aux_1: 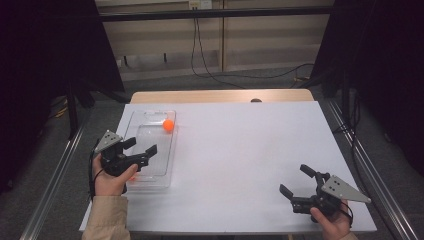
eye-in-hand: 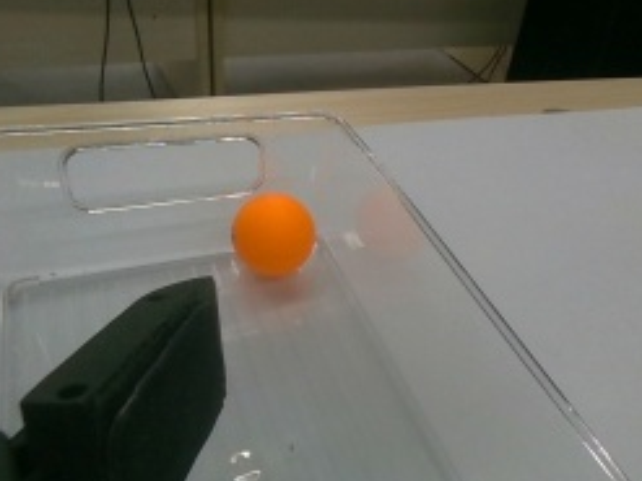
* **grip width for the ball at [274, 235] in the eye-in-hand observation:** 0.04 m
